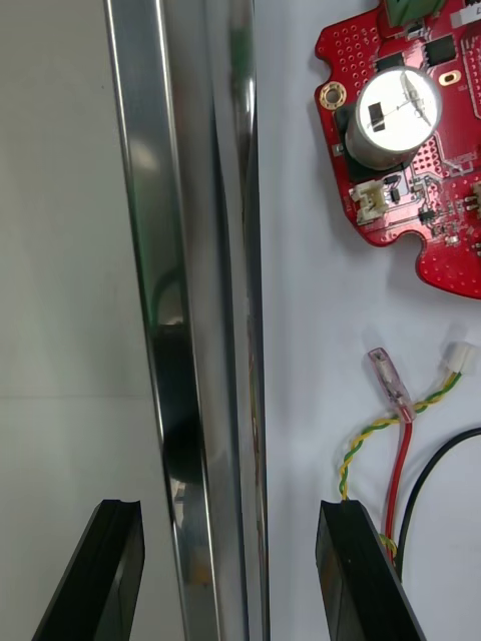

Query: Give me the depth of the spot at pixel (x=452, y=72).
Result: 3.4 inches
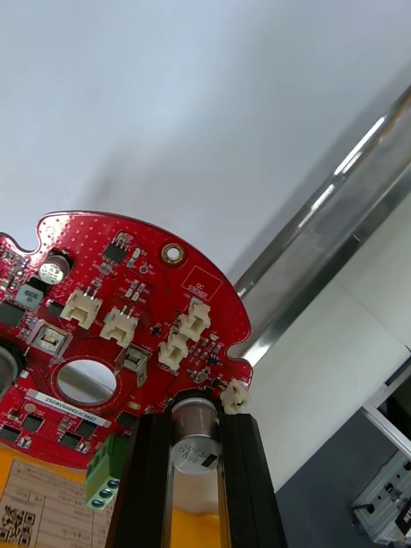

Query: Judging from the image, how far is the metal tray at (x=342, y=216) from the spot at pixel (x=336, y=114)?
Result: 2.1 inches
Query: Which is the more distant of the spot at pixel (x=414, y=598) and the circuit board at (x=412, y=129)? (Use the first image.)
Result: The spot at pixel (x=414, y=598)
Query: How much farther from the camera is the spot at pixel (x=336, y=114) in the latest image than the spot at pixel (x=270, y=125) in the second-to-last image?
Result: 2.9 inches
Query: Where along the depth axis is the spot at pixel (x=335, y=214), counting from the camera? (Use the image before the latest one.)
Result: 4.0 inches
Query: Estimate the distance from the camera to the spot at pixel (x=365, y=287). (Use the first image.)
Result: 4.2 inches
